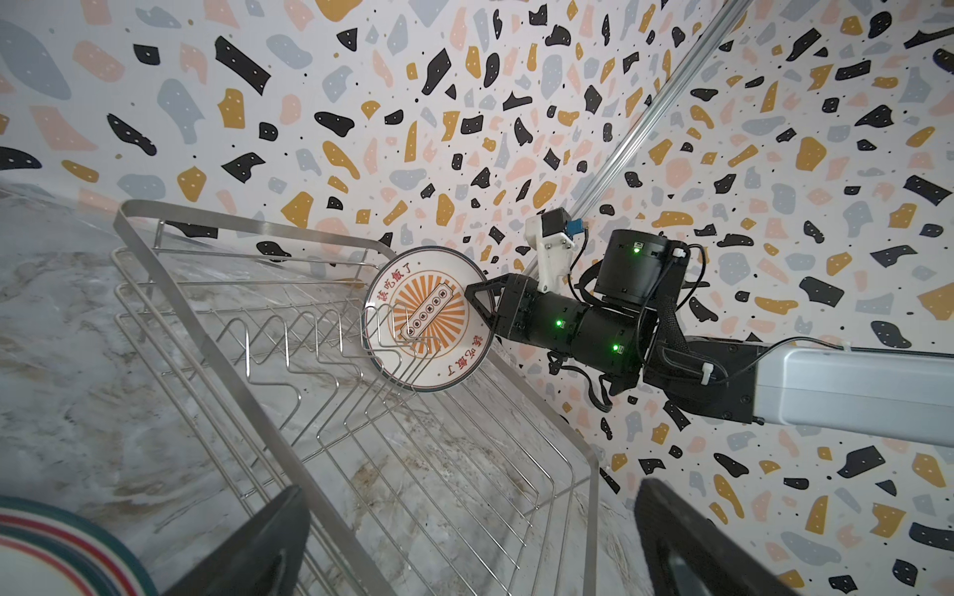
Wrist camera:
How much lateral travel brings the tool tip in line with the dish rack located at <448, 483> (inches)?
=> 0.9 in to the left
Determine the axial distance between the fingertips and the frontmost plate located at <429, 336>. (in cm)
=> roughly 32.2 cm
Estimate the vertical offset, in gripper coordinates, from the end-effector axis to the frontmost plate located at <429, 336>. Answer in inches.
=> 5.3 in down
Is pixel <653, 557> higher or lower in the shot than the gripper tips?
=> lower
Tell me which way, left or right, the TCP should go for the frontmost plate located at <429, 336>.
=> left
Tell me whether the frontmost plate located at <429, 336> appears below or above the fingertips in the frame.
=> above
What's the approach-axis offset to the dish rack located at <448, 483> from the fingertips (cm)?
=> roughly 20.1 cm
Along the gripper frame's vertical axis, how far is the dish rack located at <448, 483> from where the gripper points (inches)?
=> 9.7 in down
